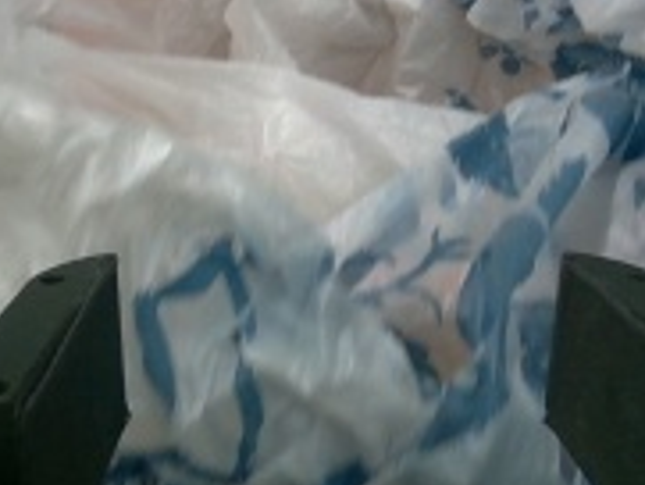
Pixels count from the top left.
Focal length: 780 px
1. Compute the depth of the point at <286, 411> in camera coordinates. Tell me briefly.
0.138 metres, roughly.
2. how far apart the point at <293, 426> and the point at <137, 443>
Tell me briefly.
approx 0.034 metres
3. What's the z-distance of the point at <254, 322> from the camera? Answer in a sentence.
It's roughly 0.139 metres from the lens.
4. I need to know if the point at <212, 301> is closer than 0.08 metres to the camera. True or false?
False
5. how about the point at <137, 443>, is it farther than 0.32 metres from the camera
True or false?
False
6. What's the camera depth reading for the point at <293, 426>? Tell me briefly.
Roughly 0.138 metres.
7. Quick check: how far is the point at <286, 411> from the point at <212, 301>? Tell me briefly.
Approximately 0.024 metres.
8. camera to the point at <194, 369> distance pls
Answer in a sentence.
The point at <194, 369> sits about 0.141 metres away.
